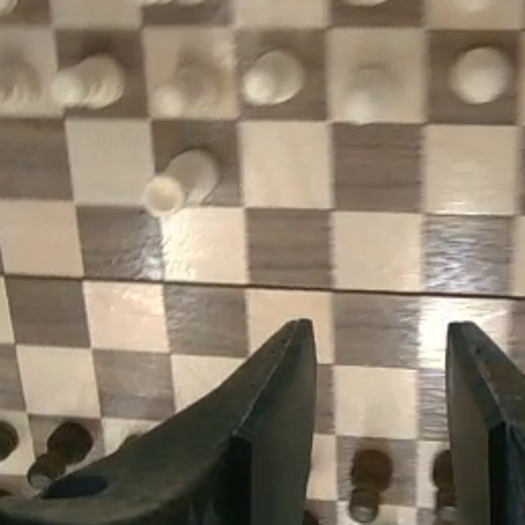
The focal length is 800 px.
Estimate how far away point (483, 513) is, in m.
0.101
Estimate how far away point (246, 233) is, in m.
0.277
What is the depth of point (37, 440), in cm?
31.6
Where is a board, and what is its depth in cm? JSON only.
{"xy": [519, 213], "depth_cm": 26.4}
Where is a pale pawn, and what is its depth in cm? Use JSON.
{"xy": [92, 84], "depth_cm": 24.7}
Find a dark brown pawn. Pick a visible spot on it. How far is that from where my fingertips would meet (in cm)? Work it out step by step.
Where the fingertips would meet: at (374, 346), depth ~ 14.9 cm
Dark brown pawn: at (70, 442), depth ~ 30.6 cm
Forward = object depth - fingertip depth = 30.6 - 14.9 = 15.7 cm
Right of the fingertips ~ -11.9 cm
Down from the fingertips ~ 5.8 cm
Total distance = sqrt(forward**2 + right**2 + down**2) = sqrt(15.7**2 + (-11.9)**2 + 5.8**2) = 20.5 cm
